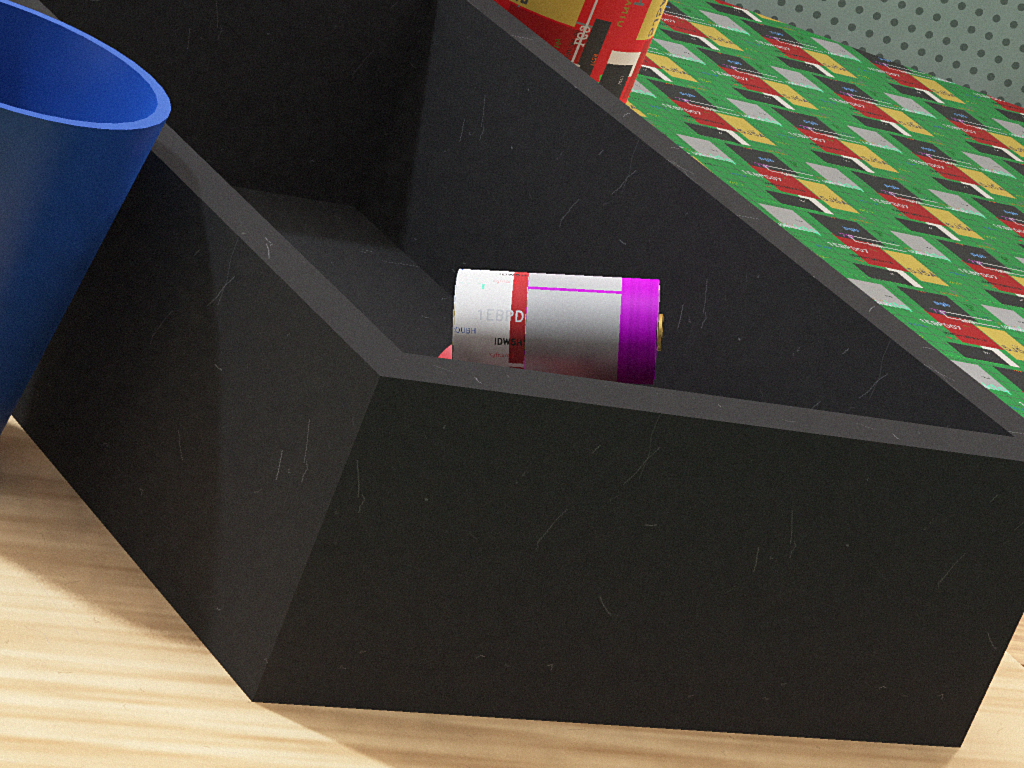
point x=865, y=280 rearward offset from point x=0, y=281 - 282.4 centimeters
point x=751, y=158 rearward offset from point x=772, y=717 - 303.3 centimeters
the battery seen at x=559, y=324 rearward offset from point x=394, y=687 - 13.2 centimeters
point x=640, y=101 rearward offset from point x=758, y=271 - 298.6 centimeters
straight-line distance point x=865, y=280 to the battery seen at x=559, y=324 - 271.2 centimeters
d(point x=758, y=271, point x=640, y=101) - 300.0 centimeters
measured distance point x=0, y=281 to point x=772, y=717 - 20.2 centimeters
